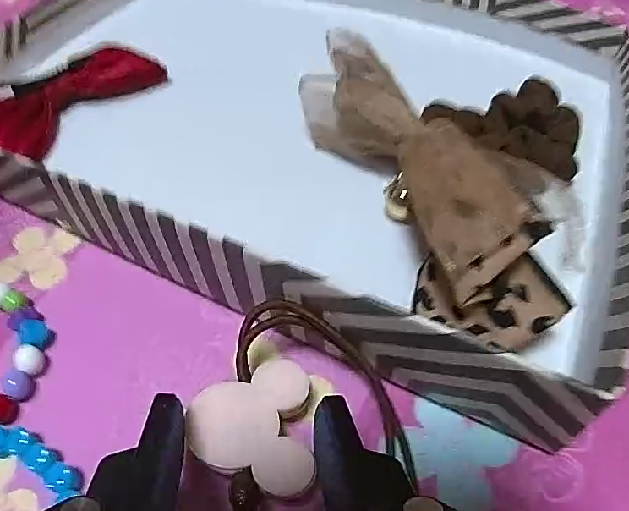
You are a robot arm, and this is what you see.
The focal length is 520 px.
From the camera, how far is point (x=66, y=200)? 6.3 inches
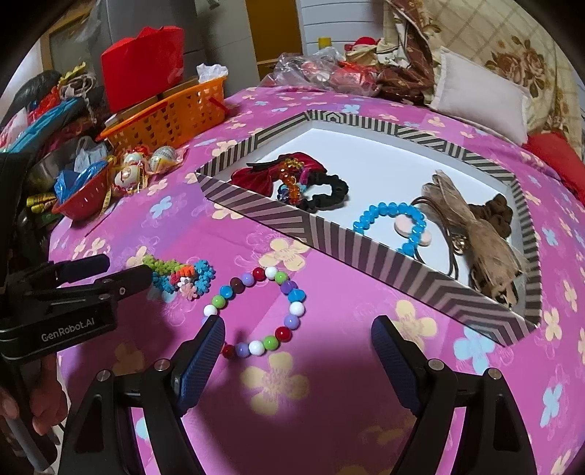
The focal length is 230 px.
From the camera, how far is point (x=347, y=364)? 4.7 inches
